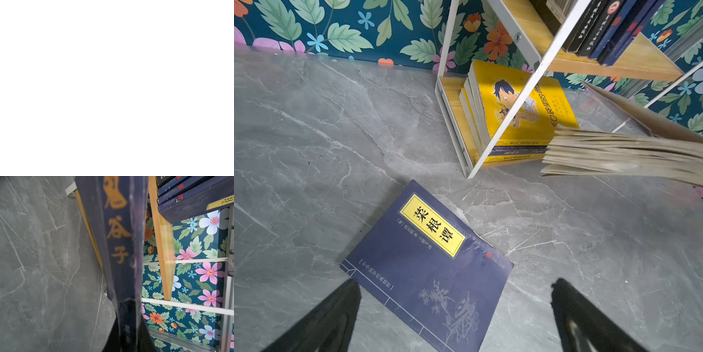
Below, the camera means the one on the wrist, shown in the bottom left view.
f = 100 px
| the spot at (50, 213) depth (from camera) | 22.3 centimeters. |
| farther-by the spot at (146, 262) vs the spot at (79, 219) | 23.6 centimeters. |
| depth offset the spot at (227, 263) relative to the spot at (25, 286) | 12.3 centimeters. |
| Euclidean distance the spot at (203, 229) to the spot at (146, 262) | 26.8 centimeters. |
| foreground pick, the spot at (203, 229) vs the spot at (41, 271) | The spot at (41, 271). |
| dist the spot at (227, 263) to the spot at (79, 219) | 51.5 centimeters. |
